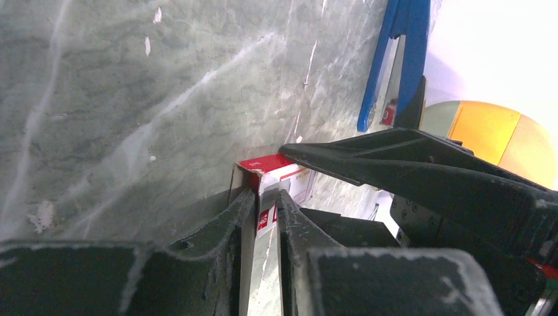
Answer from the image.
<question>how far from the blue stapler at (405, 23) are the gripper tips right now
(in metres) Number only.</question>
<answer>0.233</answer>
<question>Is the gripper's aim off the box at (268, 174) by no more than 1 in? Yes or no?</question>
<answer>Yes.</answer>
